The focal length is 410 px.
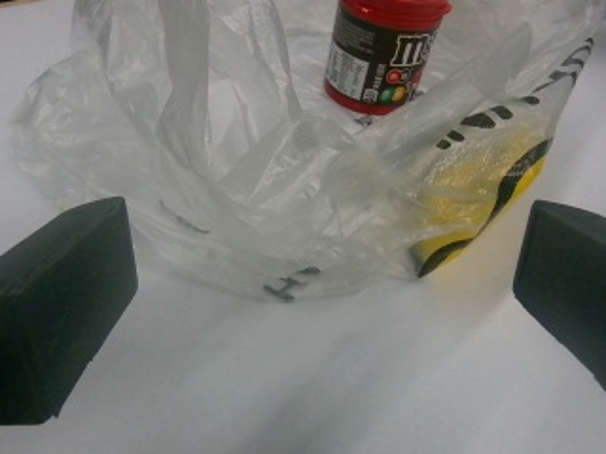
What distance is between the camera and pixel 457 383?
0.161 m

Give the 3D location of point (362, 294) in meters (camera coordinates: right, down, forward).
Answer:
(0.027, 0.030, 0.184)

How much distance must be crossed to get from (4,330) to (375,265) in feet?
0.470

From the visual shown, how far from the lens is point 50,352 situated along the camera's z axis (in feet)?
0.204

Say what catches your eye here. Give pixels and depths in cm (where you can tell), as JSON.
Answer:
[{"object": "red jar", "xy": [383, 52], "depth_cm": 24.6}, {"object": "crumpled clear plastic bag", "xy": [275, 171]}]

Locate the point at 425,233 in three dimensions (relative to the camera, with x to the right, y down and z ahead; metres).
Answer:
(0.049, 0.003, 0.165)

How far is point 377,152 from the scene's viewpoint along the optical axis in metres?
0.165

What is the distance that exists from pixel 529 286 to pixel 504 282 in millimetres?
127

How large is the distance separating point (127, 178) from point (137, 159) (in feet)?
0.041

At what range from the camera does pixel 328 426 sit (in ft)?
0.472

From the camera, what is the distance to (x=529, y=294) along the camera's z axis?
3.25 inches

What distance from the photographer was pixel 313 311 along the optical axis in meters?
0.175

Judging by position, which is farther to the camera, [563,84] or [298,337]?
[563,84]

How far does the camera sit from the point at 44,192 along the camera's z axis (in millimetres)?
199

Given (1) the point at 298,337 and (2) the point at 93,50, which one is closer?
(1) the point at 298,337

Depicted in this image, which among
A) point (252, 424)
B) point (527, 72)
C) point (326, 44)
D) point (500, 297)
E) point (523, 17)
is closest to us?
point (252, 424)

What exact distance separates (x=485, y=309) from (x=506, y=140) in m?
0.076

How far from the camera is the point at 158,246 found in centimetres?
18.6
